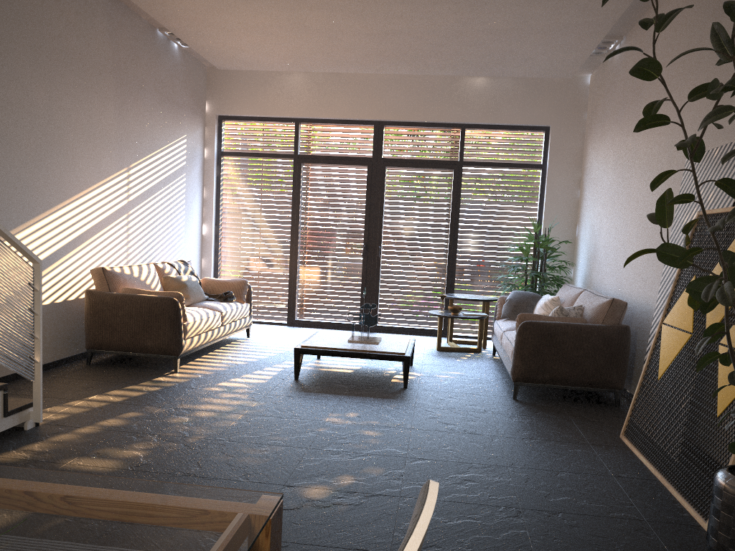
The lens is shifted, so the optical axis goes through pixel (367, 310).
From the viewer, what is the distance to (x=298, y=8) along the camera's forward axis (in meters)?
5.99

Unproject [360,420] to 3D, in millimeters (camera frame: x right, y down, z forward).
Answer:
(-49, 789, 4545)

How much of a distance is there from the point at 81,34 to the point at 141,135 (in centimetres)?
138

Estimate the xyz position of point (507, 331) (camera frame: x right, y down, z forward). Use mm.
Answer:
(1436, 211, 6504)

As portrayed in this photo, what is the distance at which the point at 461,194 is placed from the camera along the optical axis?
872 cm

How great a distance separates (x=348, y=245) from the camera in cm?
897

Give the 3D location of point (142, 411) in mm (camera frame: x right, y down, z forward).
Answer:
(-1588, 713, 4486)

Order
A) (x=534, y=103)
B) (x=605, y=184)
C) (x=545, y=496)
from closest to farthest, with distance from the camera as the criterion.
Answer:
1. (x=545, y=496)
2. (x=605, y=184)
3. (x=534, y=103)

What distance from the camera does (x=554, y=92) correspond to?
8279 millimetres

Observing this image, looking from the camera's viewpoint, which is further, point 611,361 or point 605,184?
point 605,184

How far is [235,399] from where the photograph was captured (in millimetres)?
4928

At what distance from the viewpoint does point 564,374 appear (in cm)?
531

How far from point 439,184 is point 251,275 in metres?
2.96

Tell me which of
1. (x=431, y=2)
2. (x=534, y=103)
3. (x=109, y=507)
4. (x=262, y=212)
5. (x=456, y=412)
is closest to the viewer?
(x=109, y=507)

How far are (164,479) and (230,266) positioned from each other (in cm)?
618

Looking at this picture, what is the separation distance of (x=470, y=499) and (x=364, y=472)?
624 mm

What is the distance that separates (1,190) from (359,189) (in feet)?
16.0

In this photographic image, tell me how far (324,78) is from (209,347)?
4.04 metres

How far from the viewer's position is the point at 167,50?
24.7 feet

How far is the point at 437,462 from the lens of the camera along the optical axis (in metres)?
3.77

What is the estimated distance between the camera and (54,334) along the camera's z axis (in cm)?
568

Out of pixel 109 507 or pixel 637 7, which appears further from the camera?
pixel 637 7

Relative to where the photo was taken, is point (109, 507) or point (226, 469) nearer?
point (109, 507)
